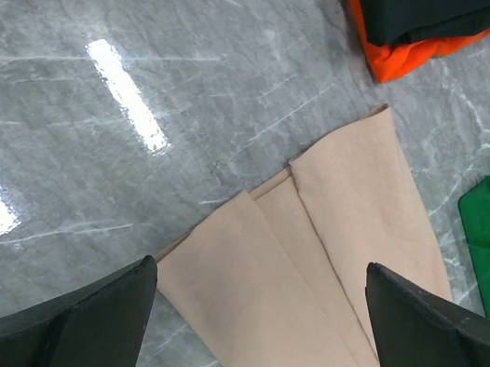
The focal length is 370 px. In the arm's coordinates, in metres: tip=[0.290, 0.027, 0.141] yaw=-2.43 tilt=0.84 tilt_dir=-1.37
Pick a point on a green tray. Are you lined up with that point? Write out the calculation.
Green tray: pixel (485, 207)
Where the gripper would land if it went straight down: (181, 222)
Error right in the image ≈ 0.286 m
Error up in the image ≈ 0.003 m
Image right, in the arm's axes = (cos(yaw), sin(yaw)) = (cos(-2.43), sin(-2.43)) = (-0.757, -0.653)
Image up, in the arm's axes = (-sin(yaw), cos(yaw)) = (0.653, -0.757)
Move = error right × image right + error up × image up = 0.286 × (-0.757, -0.653) + 0.003 × (0.653, -0.757) = (-0.215, -0.189) m
Goal = tip + move = (0.290, 0.027) + (-0.215, -0.189) = (0.075, -0.162) m
Distance to move = √((-0.215)² + (-0.189)²) = 0.286 m
Lined up (within 0.02 m)? 0.286 ≥ 0.02, so no
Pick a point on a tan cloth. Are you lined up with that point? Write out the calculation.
Tan cloth: pixel (264, 279)
Where the gripper would land if it went straight down: (181, 222)
Error right in the image ≈ 0.067 m
Error up in the image ≈ -0.052 m
Image right, in the arm's axes = (cos(yaw), sin(yaw)) = (cos(-2.43), sin(-2.43)) = (-0.757, -0.653)
Image up, in the arm's axes = (-sin(yaw), cos(yaw)) = (0.653, -0.757)
Move = error right × image right + error up × image up = 0.067 × (-0.757, -0.653) + (-0.052) × (0.653, -0.757) = (-0.085, -0.004) m
Goal = tip + move = (0.290, 0.027) + (-0.085, -0.004) = (0.205, 0.023) m
Distance to move = √((-0.085)² + (-0.004)²) = 0.085 m
Lined up (within 0.02 m)? 0.085 ≥ 0.02, so no
